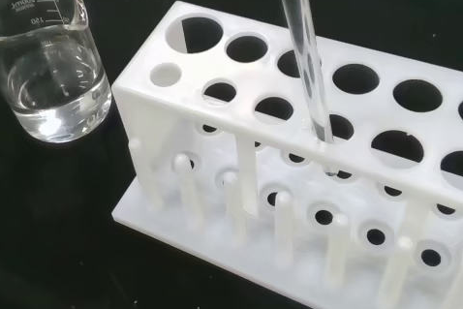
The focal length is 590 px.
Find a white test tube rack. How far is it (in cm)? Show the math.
Position in the image: (421, 266)
Edge pixels: (285, 296), (347, 45)
Apparent size = √((347 - 285)² + (296 - 45)²) = 259 px
Physical size ≈ 13.3 cm
Distance = focal length · physical size / apparent size = 590 · 13.3 / 259 = 30.3 cm
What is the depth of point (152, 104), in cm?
29.3
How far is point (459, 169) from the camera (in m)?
0.345
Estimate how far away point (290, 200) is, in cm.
27.2
